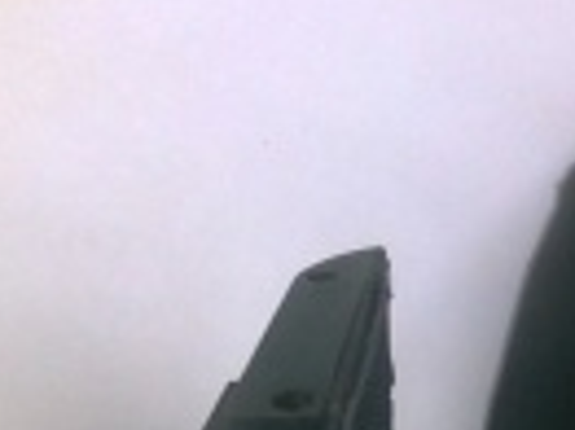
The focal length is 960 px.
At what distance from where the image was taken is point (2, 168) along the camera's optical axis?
0.20 meters

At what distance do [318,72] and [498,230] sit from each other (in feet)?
0.18

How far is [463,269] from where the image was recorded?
166 millimetres

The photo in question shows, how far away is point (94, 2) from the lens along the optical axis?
0.23 metres

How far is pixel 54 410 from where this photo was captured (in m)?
0.16

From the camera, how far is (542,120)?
0.608ft

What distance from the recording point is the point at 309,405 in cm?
7.4

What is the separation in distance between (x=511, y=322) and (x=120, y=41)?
0.359 feet

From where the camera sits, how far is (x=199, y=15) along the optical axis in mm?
221

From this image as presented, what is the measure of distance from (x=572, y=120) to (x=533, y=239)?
3.1 centimetres

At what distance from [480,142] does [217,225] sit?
5.2cm

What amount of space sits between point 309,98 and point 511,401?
0.09 meters

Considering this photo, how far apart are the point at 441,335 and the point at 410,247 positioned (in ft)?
0.06

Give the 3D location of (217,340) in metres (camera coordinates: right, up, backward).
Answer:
(-0.011, -0.021, -0.165)

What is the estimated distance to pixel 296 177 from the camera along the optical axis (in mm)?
186

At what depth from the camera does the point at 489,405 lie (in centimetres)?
14.5

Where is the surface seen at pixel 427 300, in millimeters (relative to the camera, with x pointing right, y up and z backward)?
(24, -15, -163)

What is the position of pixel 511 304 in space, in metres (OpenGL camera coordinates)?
(0.038, -0.015, -0.160)
